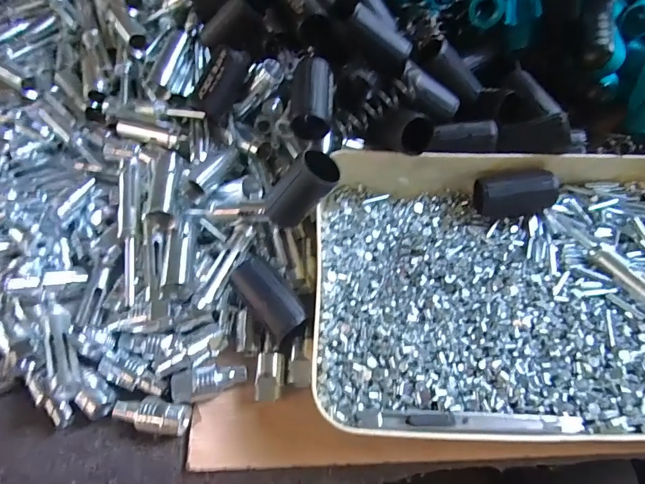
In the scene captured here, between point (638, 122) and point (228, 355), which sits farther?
point (638, 122)

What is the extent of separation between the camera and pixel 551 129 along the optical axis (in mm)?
335

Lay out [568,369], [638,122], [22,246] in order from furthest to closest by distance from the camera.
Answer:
[638,122] → [22,246] → [568,369]

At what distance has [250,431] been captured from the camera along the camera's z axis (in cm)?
28.7

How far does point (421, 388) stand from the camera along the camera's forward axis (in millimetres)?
267

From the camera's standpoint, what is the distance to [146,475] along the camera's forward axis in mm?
282

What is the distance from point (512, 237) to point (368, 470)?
8.68 inches

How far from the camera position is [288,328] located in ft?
0.922

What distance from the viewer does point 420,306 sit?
1.011 ft

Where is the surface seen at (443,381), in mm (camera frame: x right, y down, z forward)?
(79, 91, 271)

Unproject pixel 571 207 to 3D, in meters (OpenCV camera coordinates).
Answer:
(0.223, -0.031, 0.369)

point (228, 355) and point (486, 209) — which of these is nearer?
point (228, 355)

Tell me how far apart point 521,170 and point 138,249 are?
0.333 metres

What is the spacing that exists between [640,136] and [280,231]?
37.7cm

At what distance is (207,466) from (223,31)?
1.159ft

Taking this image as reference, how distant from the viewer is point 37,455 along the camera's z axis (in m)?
0.287

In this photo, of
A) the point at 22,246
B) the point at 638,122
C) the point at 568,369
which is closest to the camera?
the point at 568,369

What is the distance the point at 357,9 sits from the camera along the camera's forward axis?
1.161 ft

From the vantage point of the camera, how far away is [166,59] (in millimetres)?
397

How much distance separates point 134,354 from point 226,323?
0.070 metres

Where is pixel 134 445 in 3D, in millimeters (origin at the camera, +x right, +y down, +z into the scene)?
(-130, 141, 285)

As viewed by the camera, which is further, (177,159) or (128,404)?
(177,159)

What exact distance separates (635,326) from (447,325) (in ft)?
0.447
